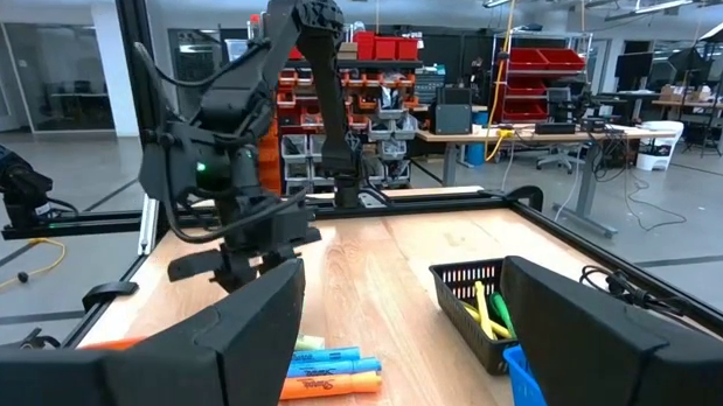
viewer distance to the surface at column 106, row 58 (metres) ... 4.84
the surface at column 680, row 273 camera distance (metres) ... 2.27
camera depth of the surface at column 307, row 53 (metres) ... 0.61
